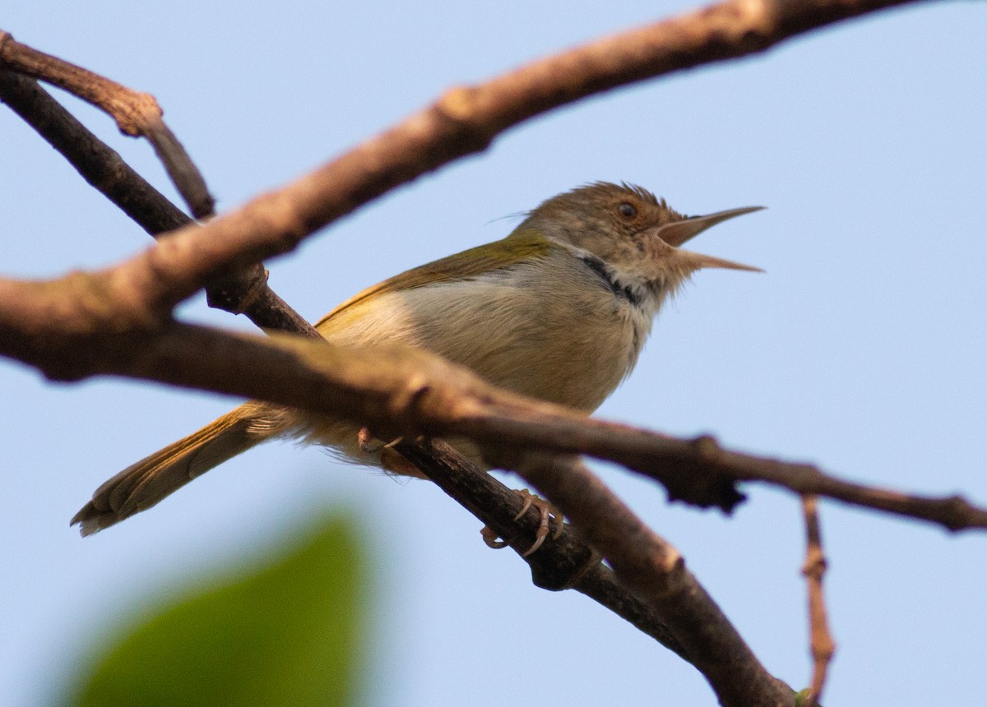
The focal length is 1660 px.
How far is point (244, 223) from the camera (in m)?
0.14
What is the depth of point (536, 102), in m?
0.14
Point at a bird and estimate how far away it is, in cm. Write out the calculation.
Location: (480, 325)
Opposite edges: (71, 522), (757, 206)
Size in the image = √((757 − 71)² + (522 − 206)²) = 755 px
True size ≈ 12.2 cm
Distance from the camera = focal length × true size / size in the image = 1660 × 12.2 / 755 = 26.8 cm
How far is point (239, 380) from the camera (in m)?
0.14
